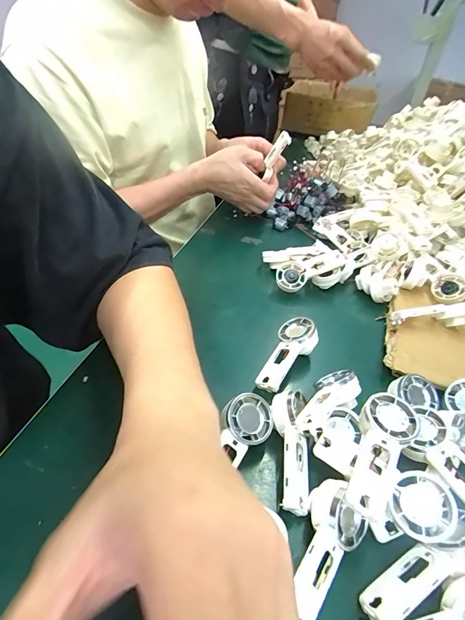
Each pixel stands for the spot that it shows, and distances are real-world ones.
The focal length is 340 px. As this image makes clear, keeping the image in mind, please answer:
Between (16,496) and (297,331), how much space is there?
0.271 meters

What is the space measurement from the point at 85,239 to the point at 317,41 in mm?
620

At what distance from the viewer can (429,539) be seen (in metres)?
0.209

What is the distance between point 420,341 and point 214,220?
38.3 centimetres

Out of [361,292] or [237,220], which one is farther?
[237,220]

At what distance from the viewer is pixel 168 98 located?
562mm

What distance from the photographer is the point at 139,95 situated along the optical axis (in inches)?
20.78

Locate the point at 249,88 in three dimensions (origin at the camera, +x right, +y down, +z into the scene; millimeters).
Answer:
(41, -541, 841)

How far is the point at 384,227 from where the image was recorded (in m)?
0.536

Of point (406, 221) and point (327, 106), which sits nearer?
point (406, 221)

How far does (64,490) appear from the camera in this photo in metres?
0.246

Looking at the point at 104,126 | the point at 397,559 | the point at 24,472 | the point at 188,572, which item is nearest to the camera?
the point at 188,572

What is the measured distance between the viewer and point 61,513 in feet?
0.774

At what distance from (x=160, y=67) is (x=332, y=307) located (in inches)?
17.82

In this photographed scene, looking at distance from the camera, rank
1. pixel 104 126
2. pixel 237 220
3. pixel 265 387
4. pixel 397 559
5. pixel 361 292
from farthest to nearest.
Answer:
pixel 237 220 → pixel 104 126 → pixel 361 292 → pixel 265 387 → pixel 397 559

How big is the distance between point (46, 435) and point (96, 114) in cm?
45.5

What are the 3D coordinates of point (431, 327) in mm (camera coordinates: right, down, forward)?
(233, 21, 404)

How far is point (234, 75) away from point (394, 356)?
0.793 meters

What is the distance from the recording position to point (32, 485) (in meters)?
0.247

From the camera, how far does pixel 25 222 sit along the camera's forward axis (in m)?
0.229

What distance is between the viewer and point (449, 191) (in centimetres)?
54.0

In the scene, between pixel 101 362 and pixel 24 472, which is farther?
pixel 101 362

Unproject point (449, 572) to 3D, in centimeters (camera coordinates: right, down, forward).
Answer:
(12.9, 15.7, 20.5)
